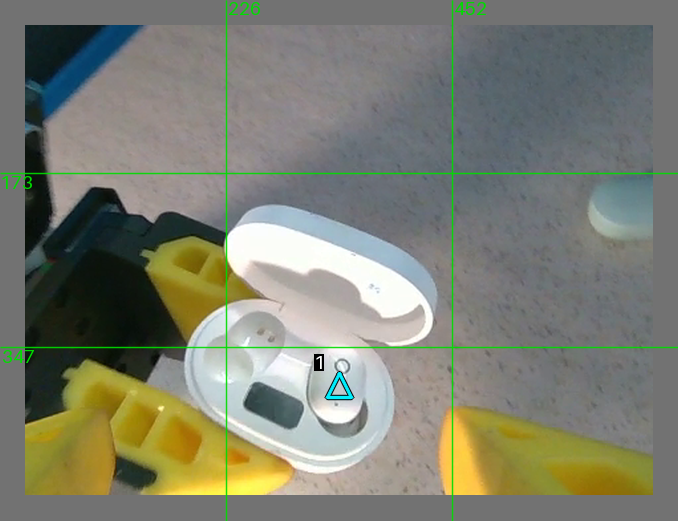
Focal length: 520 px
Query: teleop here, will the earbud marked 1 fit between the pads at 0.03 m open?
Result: Yes
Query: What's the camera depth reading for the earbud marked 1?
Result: ~0.138 m
